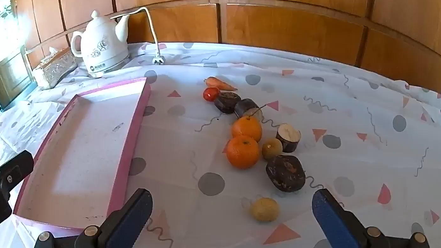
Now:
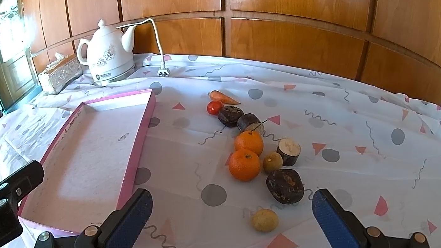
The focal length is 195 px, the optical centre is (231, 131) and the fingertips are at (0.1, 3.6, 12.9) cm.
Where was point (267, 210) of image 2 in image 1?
[267, 199]
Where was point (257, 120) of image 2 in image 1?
[255, 106]
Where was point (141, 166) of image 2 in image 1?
[136, 156]
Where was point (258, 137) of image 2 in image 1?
[256, 123]
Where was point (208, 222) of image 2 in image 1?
[206, 213]
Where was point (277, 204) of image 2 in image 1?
[278, 192]
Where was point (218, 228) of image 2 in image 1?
[216, 218]
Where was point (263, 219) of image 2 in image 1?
[263, 209]
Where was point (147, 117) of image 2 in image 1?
[141, 106]
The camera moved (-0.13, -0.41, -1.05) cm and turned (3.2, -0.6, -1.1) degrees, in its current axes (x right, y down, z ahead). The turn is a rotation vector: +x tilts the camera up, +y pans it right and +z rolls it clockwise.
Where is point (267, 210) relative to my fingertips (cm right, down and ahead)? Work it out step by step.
Match in image 1: (267, 199)
Lens distortion: small
Without the rotation = (267, 199) rotated by (-3.2, 0.6, 1.1) degrees = (268, 212)
Disparity in y = 212 - 210 = 2 px, too small to triangulate
Estimated depth: about 18.7 cm
Right of the camera: about 3.7 cm
Down from the camera: about 8.2 cm
Offset = (right, down, depth) - fingertips = (3.7, 8.2, 18.7) - (0.1, 3.6, 12.9) = (3.6, 4.6, 5.8) cm
Is that point where the fingertips would close? no
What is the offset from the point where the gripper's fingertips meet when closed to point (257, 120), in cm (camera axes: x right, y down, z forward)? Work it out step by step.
Match in image 1: (255, 106)
Lens distortion: small
Without the rotation = (255, 106) rotated by (-3.2, 0.6, 1.1) degrees = (257, 117)
Disparity in y = 117 - 120 = -3 px, too small to triangulate
Estimated depth: about 29.2 cm
Right of the camera = (x - centre x) * depth / focal length = (257 - 231) * 29.2 / 195 = 3.9 cm
Down from the camera = (y - centre y) * depth / focal length = (120 - 131) * 29.2 / 195 = -1.6 cm
Offset = (right, down, depth) - fingertips = (3.9, -1.6, 29.2) - (0.1, 3.6, 12.9) = (3.8, -5.2, 16.3) cm
Is that point where the fingertips would close? no
